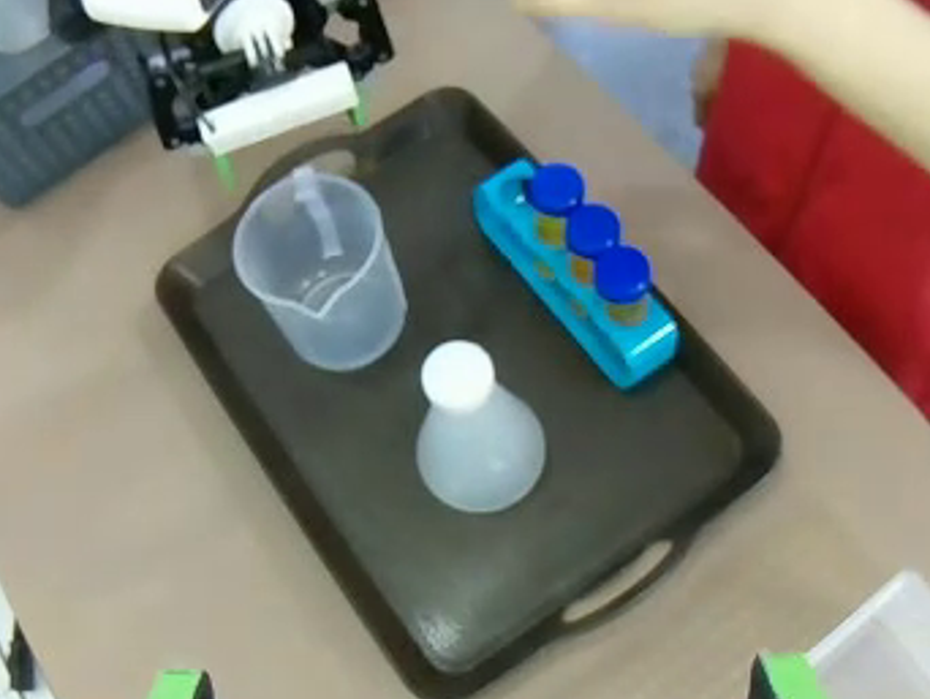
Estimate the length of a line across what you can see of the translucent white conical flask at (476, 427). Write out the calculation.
True span ~ 7.1 cm
Edge pixels: (422, 427), (539, 427)
Span in pixels = 539 - 422 = 117 px
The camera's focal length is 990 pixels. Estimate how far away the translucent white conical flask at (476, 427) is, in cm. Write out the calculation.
Distance from the camera = focal length * true span / span in pixels = 990 * 7.1 / 117 = 60.1 cm
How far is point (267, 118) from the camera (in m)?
0.454
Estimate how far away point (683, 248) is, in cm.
70.2
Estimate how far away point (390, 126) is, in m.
0.745
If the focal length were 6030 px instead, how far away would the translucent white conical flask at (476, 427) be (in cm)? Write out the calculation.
Distance from the camera = focal length * true span / span in pixels = 6030 * 7.1 / 117 = 365.9 cm
